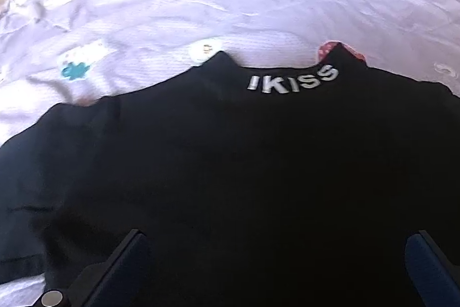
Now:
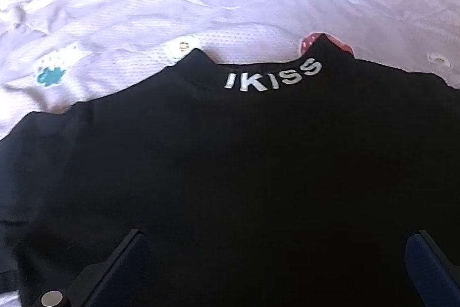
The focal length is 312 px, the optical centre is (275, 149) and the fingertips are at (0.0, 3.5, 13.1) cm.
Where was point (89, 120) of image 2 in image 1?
[116, 114]
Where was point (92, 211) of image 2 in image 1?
[120, 199]
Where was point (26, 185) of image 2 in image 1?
[52, 174]
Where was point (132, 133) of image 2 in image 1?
[159, 128]
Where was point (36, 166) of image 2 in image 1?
[62, 155]
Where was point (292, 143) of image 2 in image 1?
[310, 142]
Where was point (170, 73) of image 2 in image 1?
[195, 73]
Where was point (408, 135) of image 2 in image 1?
[416, 139]
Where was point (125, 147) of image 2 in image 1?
[153, 141]
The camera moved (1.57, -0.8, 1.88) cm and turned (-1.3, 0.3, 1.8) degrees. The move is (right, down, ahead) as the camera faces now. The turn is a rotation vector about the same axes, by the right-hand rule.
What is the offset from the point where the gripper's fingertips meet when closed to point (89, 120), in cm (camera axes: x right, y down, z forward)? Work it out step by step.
Match in image 1: (116, 114)
Lens distortion: too large to triangulate
Depth by eye ≈ 24.0 cm
Right of the camera ≈ -16.6 cm
Down from the camera ≈ -2.6 cm
From the fingertips = (right, down, depth) - fingertips = (-16.6, -2.6, 24.0) - (0.0, 3.5, 13.1) = (-16.6, -6.1, 10.9) cm
Would closing now pinch that exact spot? no
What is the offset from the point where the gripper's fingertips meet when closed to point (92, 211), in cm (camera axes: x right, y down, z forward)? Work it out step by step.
Match in image 1: (120, 199)
Lens distortion: too large to triangulate
Depth by eye ≈ 19.3 cm
Right of the camera ≈ -13.2 cm
Down from the camera ≈ 4.4 cm
From the fingertips = (right, down, depth) - fingertips = (-13.2, 4.4, 19.3) - (0.0, 3.5, 13.1) = (-13.2, 0.9, 6.2) cm
Would closing now pinch that exact spot? no
